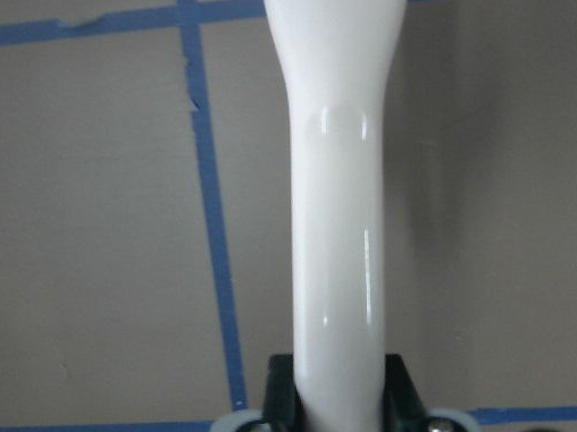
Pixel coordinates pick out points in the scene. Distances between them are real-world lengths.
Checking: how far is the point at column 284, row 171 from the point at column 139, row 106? 7.9 cm.
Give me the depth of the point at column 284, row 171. 26.6 cm.
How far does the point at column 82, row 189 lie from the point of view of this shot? 27.9 cm.
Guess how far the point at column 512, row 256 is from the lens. 26.9 cm.
